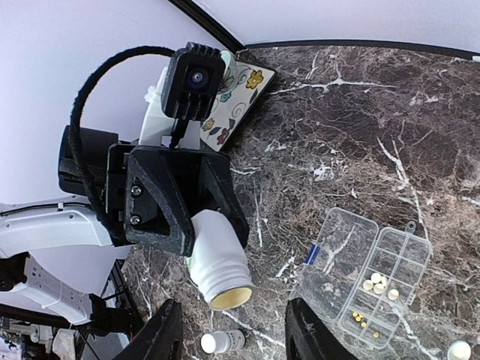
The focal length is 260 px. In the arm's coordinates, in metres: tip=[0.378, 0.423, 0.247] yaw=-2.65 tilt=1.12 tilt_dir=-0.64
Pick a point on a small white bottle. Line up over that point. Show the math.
Small white bottle: pixel (230, 340)
Spot straight below the gripper: (366, 300)
Offset right in the picture: about -0.183 m
Offset up in the picture: about -0.044 m
Picture right, in the arm's axes = (cos(yaw), sin(yaw)) = (cos(-2.65), sin(-2.65)) = (-0.882, -0.472)
Picture up, in the arm's axes = (-sin(yaw), cos(yaw)) = (0.472, -0.882)
Move = offset right * picture right + offset up * picture up = -0.183 * (-0.882, -0.472) + (-0.044) * (0.472, -0.882) = (0.141, 0.125) m
Goal = tip + move = (0.378, 0.423) + (0.141, 0.125) = (0.519, 0.548) m
Length of the move = sqrt(0.141^2 + 0.125^2) = 0.188 m
Already lined up (within 0.02 m)? 0.188 >= 0.02, so no
